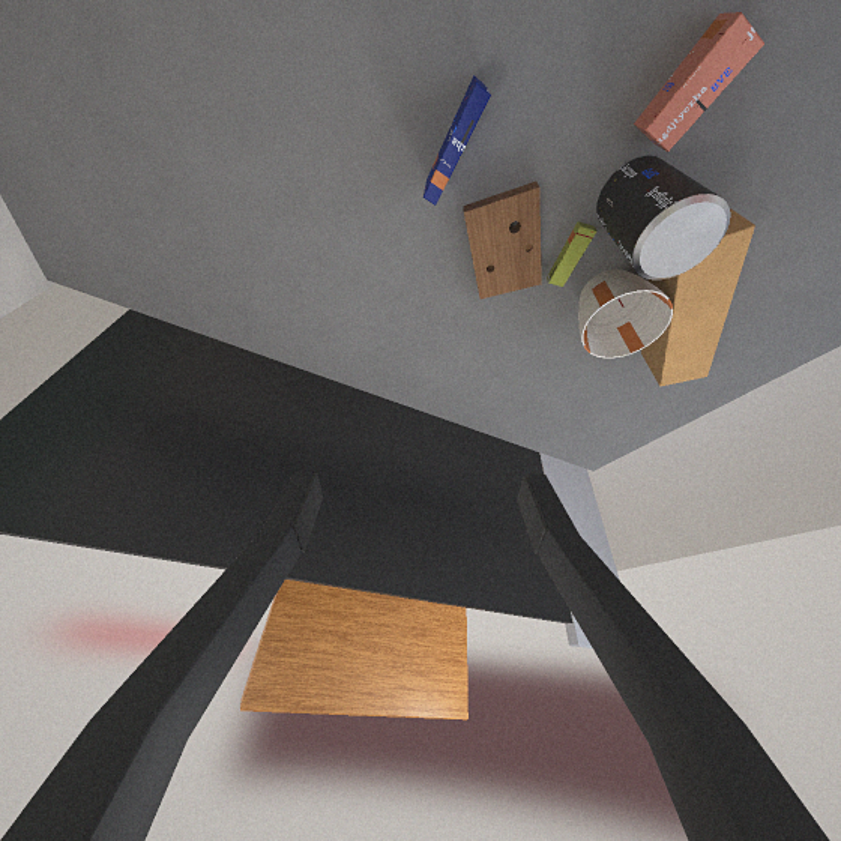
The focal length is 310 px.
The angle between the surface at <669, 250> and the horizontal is 0°.
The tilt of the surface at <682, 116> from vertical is 90°.
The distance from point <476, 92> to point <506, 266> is 16.6 cm.
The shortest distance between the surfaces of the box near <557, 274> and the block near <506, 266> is 0.9 cm.
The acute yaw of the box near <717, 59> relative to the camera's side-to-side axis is 63°.
